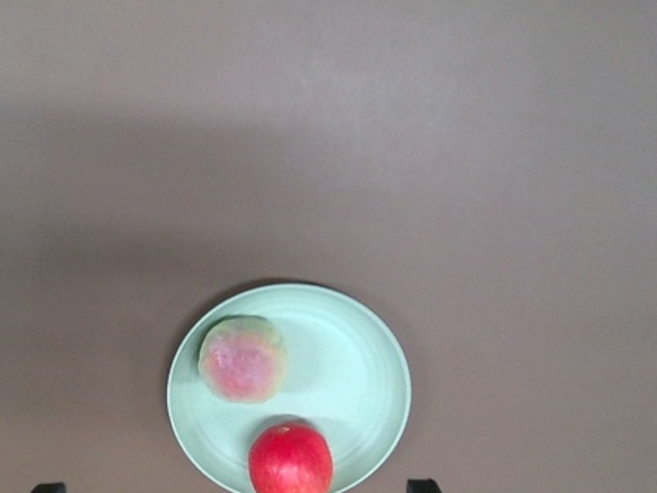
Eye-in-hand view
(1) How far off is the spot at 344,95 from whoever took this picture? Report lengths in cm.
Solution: 49
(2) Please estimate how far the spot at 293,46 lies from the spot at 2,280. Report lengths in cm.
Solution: 33
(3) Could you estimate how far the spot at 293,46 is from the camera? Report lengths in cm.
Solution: 48
